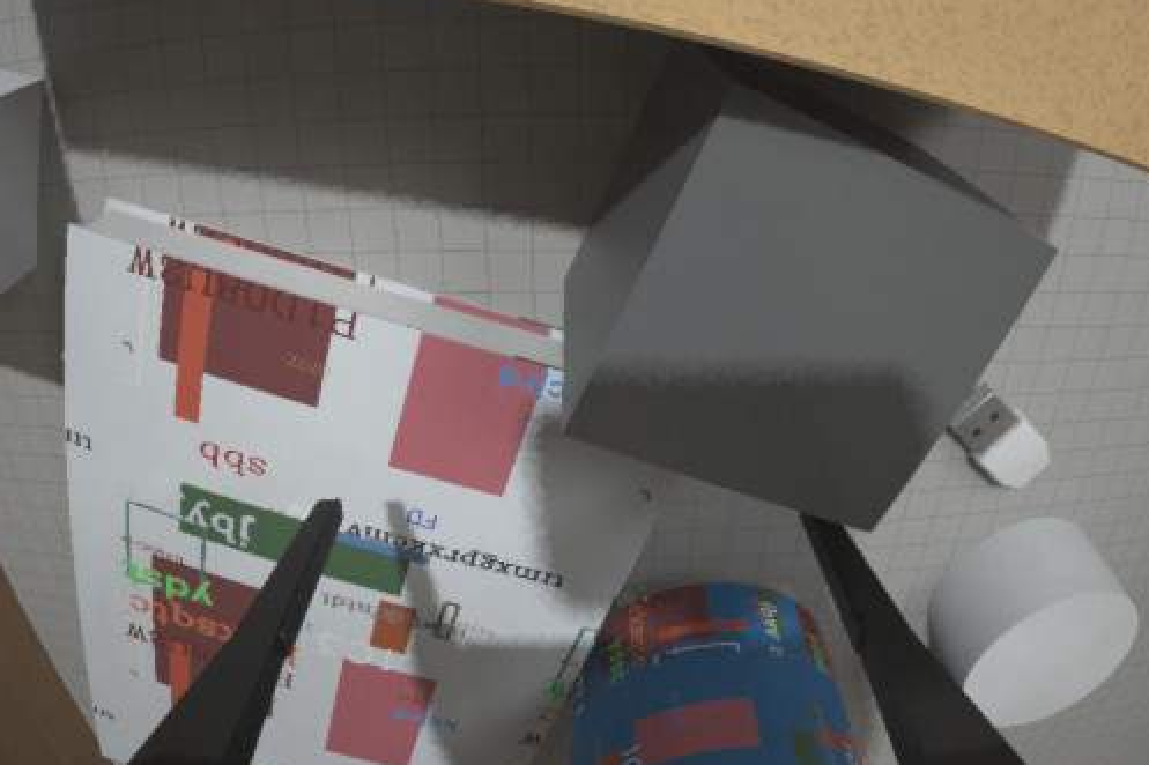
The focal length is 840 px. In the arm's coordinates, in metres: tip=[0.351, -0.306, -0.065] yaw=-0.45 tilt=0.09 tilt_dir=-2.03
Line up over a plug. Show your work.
Plug: pixel (999, 437)
Spot straight below the gripper: (571, 423)
Offset right in the picture ≈ 0.095 m
Offset up in the picture ≈ -0.015 m
Picture right, in the arm's axes = (cos(yaw), sin(yaw)) = (cos(-0.45), sin(-0.45)) = (0.900, -0.435)
Picture up, in the arm's axes = (-sin(yaw), cos(yaw)) = (0.435, 0.900)
Move = offset right × picture right + offset up × picture up = 0.095 × (0.900, -0.435) + (-0.015) × (0.435, 0.900) = (0.079, -0.055) m
New position = tip + move = (0.351, -0.306) + (0.079, -0.055) = (0.430, -0.361) m
Distance to move = √(0.079² + (-0.055)²) = 0.096 m
Lined up before moving (within 0.02 m)? 0.096 ≥ 0.02, so no
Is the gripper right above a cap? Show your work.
Cap: pixel (1032, 620)
Spot straight below the gripper: (571, 423)
Offset right in the picture ≈ 0.105 m
Offset up in the picture ≈ -0.052 m
Picture right, in the arm's axes = (cos(yaw), sin(yaw)) = (cos(-0.45), sin(-0.45)) = (0.900, -0.435)
Picture up, in the arm's axes = (-sin(yaw), cos(yaw)) = (0.435, 0.900)
Move = offset right × picture right + offset up × picture up = 0.105 × (0.900, -0.435) + (-0.052) × (0.435, 0.900) = (0.072, -0.092) m
New position = tip + move = (0.351, -0.306) + (0.072, -0.092) = (0.423, -0.398) m
Distance to move = √(0.072² + (-0.092)²) = 0.117 m
Lined up (within 0.02 m)? 0.117 ≥ 0.02, so no
